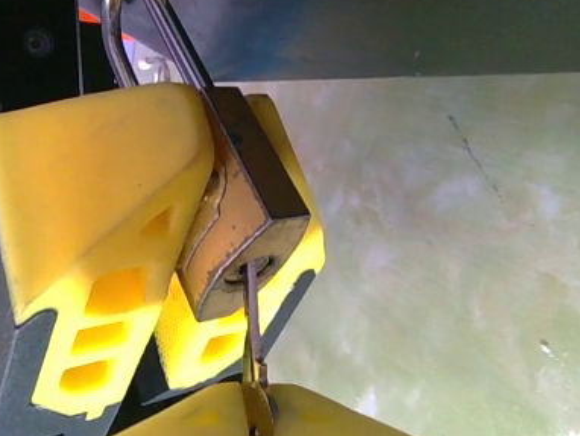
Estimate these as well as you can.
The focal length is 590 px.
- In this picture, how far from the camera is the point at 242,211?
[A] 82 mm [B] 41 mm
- A
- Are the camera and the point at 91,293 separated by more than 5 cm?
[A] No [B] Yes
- B
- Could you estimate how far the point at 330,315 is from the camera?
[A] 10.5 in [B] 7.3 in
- A
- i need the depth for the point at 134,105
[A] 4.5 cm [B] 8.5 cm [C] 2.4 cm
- B
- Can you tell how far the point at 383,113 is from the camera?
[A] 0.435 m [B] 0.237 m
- B
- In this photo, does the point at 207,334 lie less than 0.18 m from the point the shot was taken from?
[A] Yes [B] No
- A
